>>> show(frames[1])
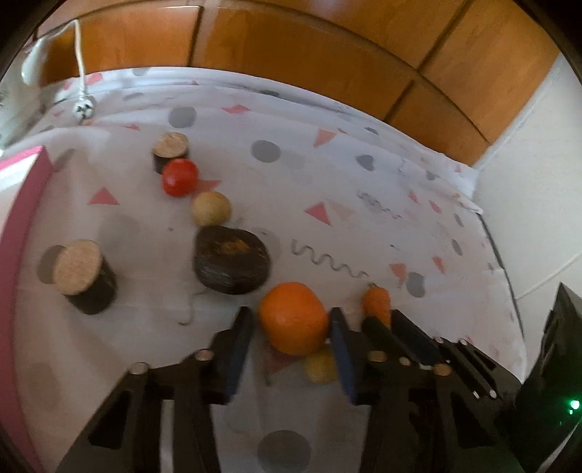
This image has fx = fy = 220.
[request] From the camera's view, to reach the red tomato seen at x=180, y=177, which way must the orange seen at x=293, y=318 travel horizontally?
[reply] left
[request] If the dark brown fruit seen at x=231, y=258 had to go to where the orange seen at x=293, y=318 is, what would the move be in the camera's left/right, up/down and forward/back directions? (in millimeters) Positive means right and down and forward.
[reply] 33, 28, -11
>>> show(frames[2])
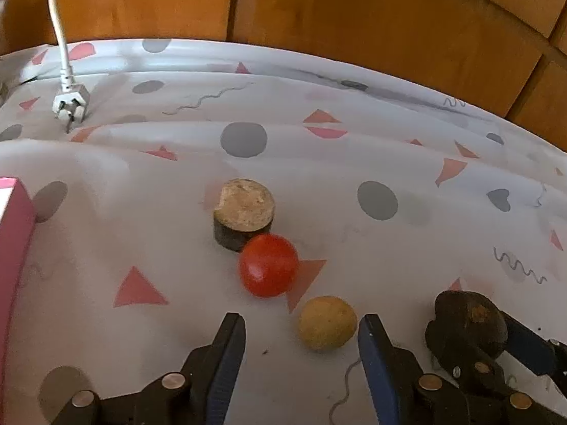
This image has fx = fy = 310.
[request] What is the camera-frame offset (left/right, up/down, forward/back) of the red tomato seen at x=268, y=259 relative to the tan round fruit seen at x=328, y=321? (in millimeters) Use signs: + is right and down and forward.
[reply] -27, -26, 10
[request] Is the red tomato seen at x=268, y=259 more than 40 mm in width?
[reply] no
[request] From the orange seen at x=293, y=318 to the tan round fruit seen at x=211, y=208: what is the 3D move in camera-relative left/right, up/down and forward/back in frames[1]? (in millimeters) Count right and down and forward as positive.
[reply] -52, -60, 31
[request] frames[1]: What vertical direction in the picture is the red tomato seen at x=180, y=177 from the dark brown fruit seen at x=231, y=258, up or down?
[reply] up
